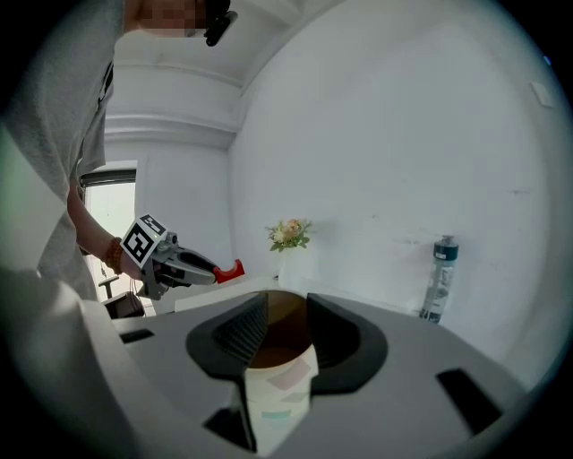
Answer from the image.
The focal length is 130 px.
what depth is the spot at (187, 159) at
About 125.8 centimetres.
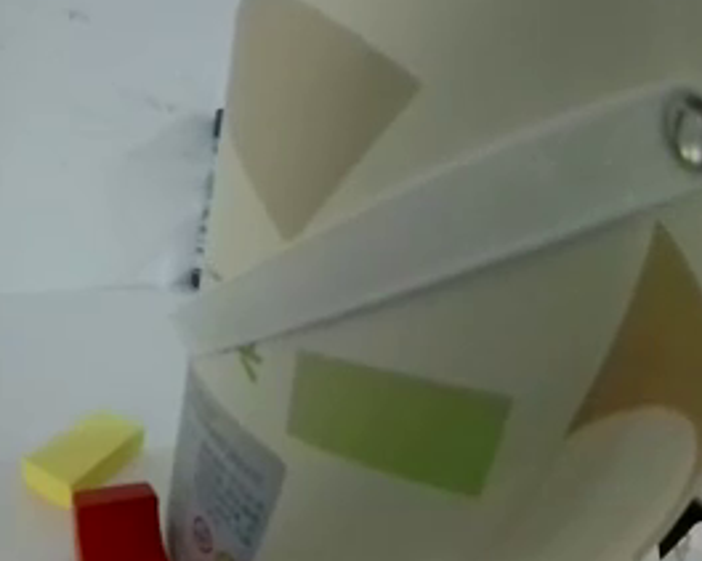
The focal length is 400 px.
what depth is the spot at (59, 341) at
About 27.5 centimetres.
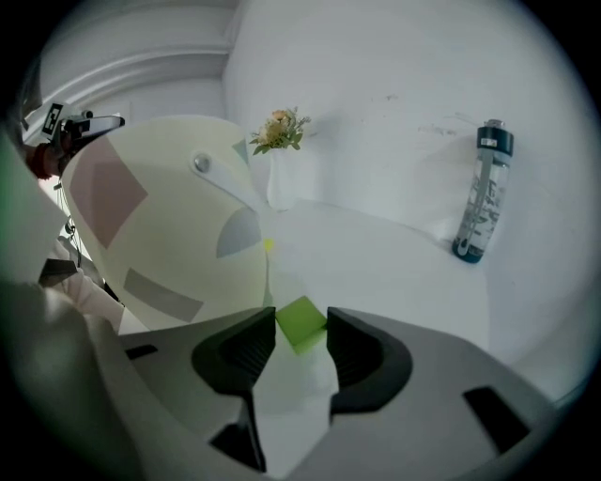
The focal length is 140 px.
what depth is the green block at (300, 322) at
About 9.7 centimetres.
